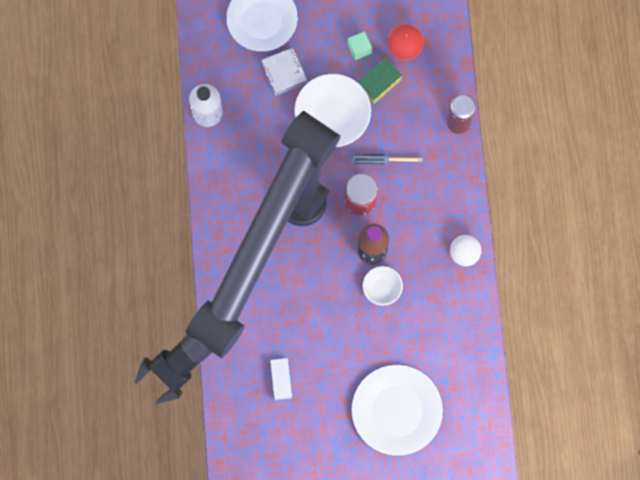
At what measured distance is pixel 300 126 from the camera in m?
3.40

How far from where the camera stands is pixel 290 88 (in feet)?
12.70

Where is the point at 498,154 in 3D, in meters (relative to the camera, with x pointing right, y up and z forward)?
(0.469, 0.224, 4.581)

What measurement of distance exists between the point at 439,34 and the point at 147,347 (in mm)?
1164

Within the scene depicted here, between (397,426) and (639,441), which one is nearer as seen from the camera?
(397,426)

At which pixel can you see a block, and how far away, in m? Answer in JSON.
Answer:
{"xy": [281, 379], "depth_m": 3.714}

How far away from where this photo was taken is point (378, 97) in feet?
12.65

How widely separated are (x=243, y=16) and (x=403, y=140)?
0.46 metres

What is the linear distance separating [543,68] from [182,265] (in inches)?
42.89

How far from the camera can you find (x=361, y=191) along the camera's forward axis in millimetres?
3724

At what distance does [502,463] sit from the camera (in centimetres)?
370.0

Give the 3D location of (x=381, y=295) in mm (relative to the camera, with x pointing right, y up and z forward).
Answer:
(133, -120, 3775)

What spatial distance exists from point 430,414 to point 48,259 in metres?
1.28

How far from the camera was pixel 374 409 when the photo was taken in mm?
3721

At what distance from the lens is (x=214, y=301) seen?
344.0cm

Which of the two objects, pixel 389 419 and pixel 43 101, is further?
pixel 43 101

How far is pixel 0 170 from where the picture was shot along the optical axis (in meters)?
4.57

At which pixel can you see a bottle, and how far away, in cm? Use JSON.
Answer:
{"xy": [373, 244], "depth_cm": 366.1}
